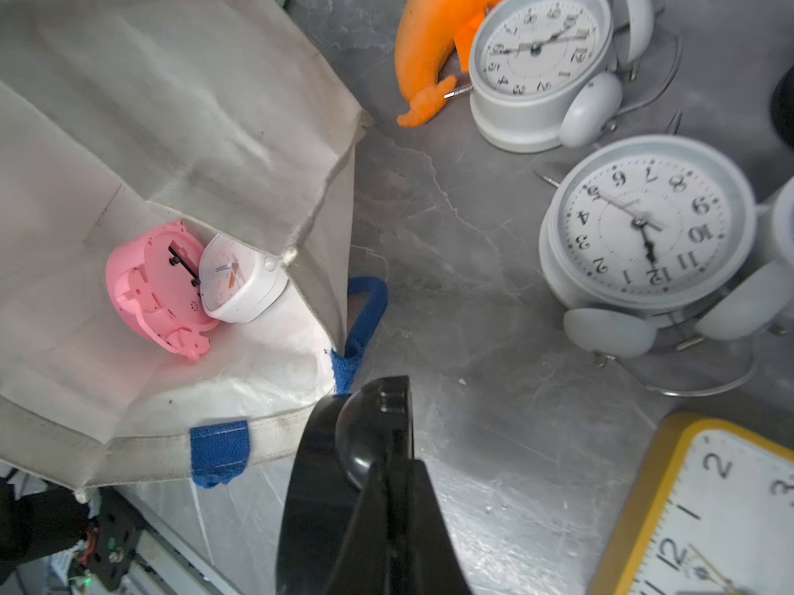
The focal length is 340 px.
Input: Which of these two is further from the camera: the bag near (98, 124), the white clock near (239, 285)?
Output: The white clock.
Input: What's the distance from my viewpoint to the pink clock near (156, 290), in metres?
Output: Around 0.30 metres.
